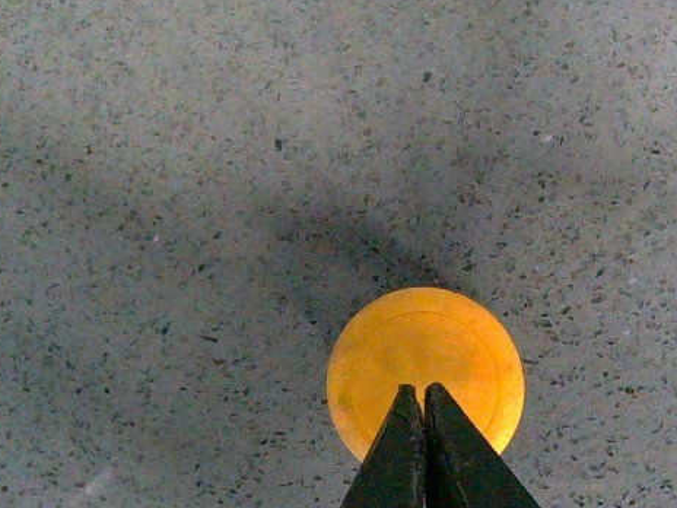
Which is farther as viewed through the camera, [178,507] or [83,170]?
[83,170]

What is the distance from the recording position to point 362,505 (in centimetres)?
6.9

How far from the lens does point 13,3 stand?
23.4 centimetres

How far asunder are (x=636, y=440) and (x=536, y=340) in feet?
0.134

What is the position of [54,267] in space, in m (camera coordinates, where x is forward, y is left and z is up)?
(0.209, 0.099, -0.005)

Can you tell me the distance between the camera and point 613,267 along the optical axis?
0.176 m

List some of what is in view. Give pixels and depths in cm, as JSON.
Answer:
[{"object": "yellow button", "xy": [426, 343], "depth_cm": 11.0}]

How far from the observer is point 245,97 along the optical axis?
209 millimetres

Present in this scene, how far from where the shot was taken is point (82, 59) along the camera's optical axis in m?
0.224

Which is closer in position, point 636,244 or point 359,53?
point 636,244

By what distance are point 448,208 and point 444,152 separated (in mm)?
19

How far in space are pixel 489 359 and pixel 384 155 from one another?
0.104 meters

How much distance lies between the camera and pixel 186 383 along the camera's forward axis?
0.192 metres

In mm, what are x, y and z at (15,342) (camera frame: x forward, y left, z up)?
(206, 112, -31)

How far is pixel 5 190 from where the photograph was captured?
0.218 meters

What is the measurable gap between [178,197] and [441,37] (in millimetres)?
107

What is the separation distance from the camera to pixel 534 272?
180 millimetres

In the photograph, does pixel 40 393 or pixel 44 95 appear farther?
pixel 44 95
